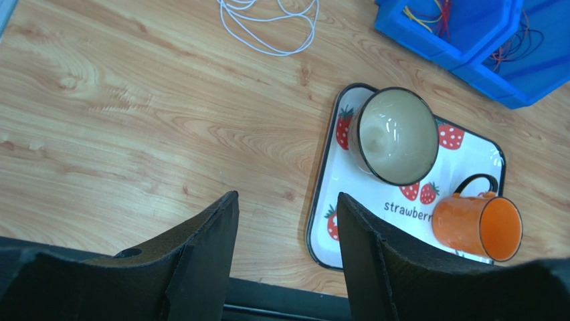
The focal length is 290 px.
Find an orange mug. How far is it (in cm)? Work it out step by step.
Location: (476, 222)
Opposite edges: (470, 253), (491, 176)
Apparent size = √((491 − 470)² + (253 − 176)²) = 80 px
Actual size ≈ 11.6 cm
Depth = focal length × actual size / apparent size = 290 × 11.6 / 80 = 42.0 cm
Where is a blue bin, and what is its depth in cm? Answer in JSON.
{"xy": [478, 17], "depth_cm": 43.3}
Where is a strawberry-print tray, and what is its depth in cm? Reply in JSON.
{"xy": [469, 155], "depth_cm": 50.2}
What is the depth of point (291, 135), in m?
0.394
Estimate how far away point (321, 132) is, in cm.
41.0
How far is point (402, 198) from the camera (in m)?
0.447
